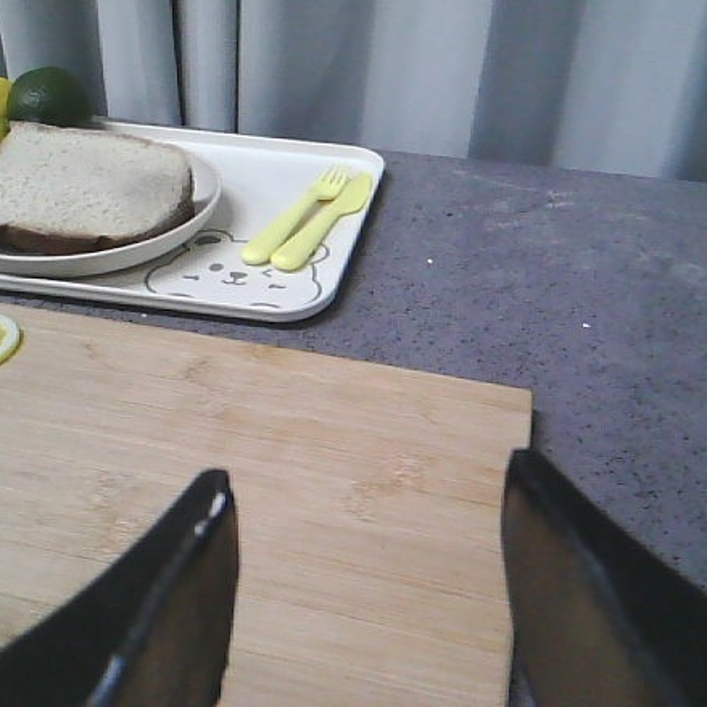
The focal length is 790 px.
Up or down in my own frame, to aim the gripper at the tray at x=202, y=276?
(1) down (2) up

(1)

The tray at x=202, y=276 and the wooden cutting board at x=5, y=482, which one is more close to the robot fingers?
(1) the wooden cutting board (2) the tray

(1)

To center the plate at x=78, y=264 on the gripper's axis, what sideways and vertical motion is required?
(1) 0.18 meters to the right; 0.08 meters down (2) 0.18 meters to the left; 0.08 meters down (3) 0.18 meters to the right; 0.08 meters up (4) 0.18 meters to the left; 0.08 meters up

(2)

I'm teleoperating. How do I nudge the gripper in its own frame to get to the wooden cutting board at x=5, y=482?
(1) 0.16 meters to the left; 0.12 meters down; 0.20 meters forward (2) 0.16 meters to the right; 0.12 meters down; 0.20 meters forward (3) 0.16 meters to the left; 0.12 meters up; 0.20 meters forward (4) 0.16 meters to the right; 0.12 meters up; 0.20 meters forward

(1)

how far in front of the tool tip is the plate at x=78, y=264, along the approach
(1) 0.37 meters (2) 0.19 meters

(1)

